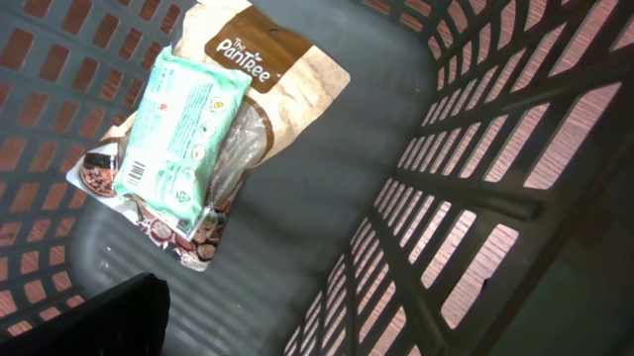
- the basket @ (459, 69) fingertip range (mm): 226
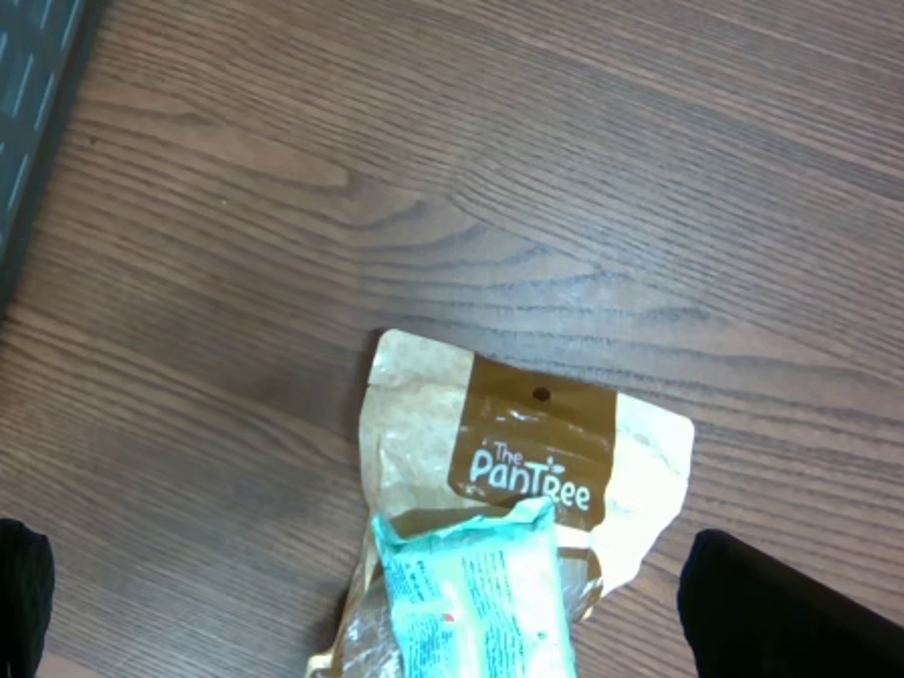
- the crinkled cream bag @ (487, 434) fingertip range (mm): 196
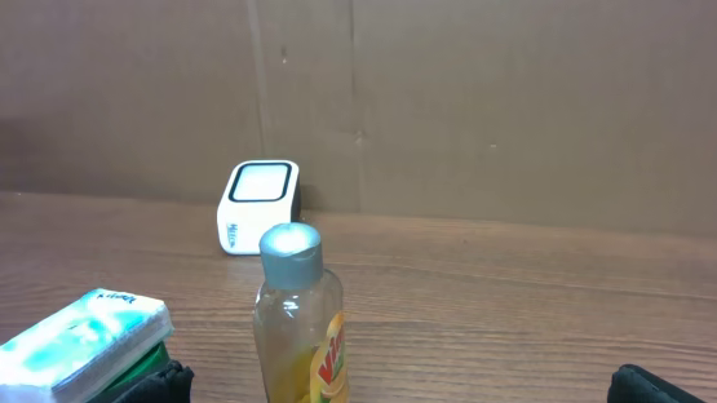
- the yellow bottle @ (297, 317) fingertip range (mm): 134
